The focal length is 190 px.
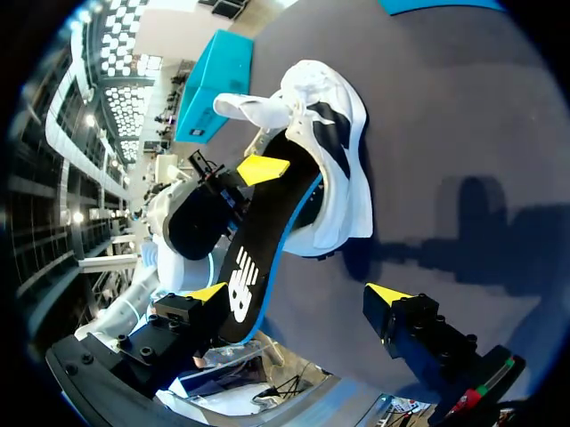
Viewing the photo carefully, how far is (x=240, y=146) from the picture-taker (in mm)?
451

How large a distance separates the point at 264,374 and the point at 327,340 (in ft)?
9.651

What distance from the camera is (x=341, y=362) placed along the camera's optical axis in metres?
0.261

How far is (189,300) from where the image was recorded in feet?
0.234

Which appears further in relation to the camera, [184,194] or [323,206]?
[184,194]

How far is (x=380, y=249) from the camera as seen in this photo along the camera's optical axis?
8.53 inches

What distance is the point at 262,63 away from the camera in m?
0.375

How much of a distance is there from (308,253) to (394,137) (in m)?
0.171

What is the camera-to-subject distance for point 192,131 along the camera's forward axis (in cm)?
53.5

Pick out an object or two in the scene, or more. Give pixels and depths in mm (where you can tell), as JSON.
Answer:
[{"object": "insole", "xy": [248, 268]}, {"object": "shoe", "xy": [329, 151], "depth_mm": 173}]

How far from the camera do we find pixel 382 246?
8.47 inches

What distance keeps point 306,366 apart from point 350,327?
1.803m

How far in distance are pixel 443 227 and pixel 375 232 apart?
8.7 centimetres

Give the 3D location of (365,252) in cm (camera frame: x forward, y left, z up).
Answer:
(23.2, -8.9, -4.4)

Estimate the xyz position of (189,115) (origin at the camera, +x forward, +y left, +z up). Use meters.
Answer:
(0.428, 0.323, 0.309)

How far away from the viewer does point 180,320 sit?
0.194 ft

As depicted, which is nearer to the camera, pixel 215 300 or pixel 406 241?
pixel 215 300

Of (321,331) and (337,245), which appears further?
(321,331)
